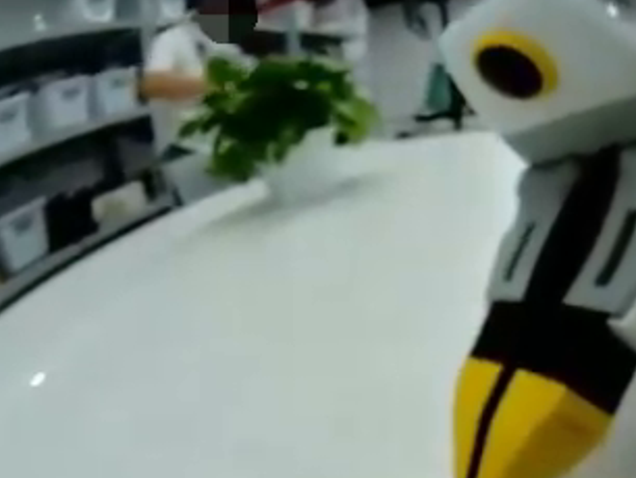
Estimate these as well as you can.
Query: the depth at pixel (x=541, y=177) (centimetres)? No need to be exact. Number only.
Result: 16
Query: I'd like the distance from the camera to pixel (x=389, y=425). Report lengths in centimetres. No need to be exact. Number only.
Result: 19
Query: Of pixel (x=77, y=397) and pixel (x=472, y=402), which is a longer way from the camera?
Result: pixel (x=77, y=397)
Query: Compare the depth of pixel (x=190, y=460) and pixel (x=524, y=281); which is closer to the camera?
Result: pixel (x=524, y=281)
Query: Say how far pixel (x=614, y=412) is from pixel (x=77, y=397). Report lengths in centimetres. No need to be exact. Number only.
Result: 37
